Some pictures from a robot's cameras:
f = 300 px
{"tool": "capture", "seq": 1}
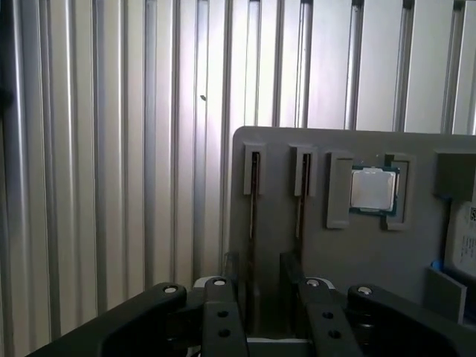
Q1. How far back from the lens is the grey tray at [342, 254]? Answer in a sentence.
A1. The depth is 23.3cm.

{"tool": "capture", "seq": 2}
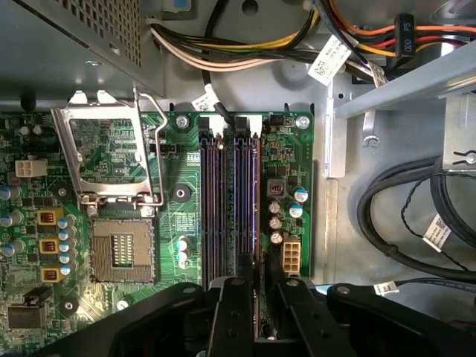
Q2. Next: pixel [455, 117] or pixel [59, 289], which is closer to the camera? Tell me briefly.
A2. pixel [455, 117]

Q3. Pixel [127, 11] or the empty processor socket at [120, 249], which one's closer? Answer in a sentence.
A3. Pixel [127, 11] is closer to the camera.

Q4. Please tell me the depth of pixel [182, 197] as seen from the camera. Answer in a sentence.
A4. I'd say 18.1cm.

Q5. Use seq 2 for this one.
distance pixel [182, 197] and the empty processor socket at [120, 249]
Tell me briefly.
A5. Around 5.2cm.

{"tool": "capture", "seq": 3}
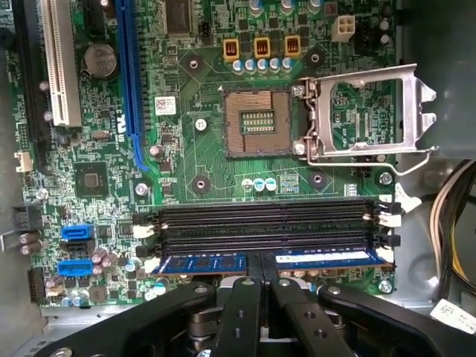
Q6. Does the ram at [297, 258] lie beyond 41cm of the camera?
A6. no

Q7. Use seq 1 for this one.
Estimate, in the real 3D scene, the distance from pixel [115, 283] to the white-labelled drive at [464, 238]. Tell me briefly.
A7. Straight line: 27.3cm.

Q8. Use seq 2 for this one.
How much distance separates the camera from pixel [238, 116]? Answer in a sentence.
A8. It's roughly 17.0cm from the lens.

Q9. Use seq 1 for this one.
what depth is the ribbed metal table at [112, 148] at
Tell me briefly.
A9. 23.3cm.

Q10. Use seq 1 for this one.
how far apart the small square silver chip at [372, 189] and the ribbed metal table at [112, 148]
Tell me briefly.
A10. Approximately 20.4cm.

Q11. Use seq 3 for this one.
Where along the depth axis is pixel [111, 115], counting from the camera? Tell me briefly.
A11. Maybe 18.6cm.

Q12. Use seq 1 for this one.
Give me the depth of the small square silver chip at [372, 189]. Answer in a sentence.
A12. The small square silver chip at [372, 189] sits about 22.1cm away.

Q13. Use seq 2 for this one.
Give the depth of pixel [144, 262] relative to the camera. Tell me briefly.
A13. Looks like 18.4cm.

